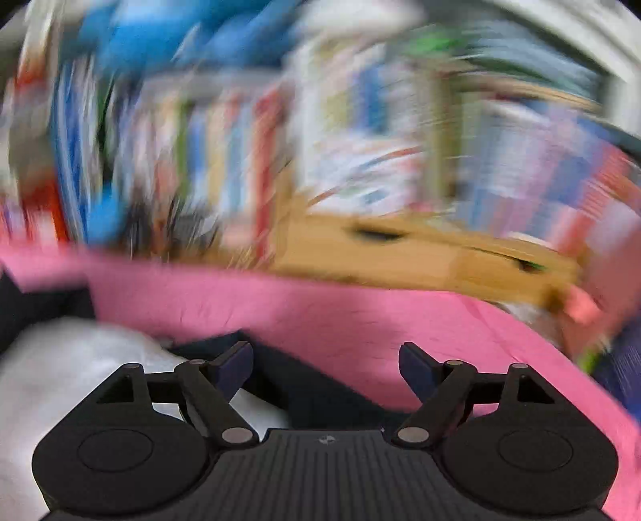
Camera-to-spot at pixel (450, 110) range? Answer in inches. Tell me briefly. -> I'd estimate 13.1 in.
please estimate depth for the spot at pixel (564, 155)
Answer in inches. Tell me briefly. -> 12.2 in, roughly.
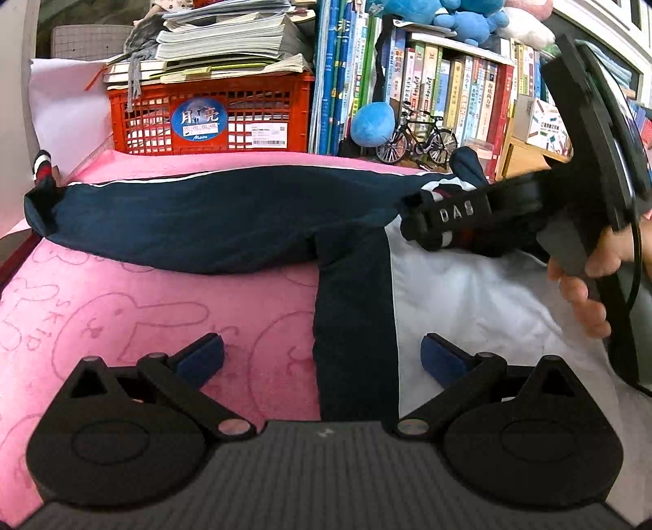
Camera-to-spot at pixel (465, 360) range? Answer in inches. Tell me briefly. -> I'd estimate 3.8 in.
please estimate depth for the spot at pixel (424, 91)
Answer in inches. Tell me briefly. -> 17.7 in, roughly.
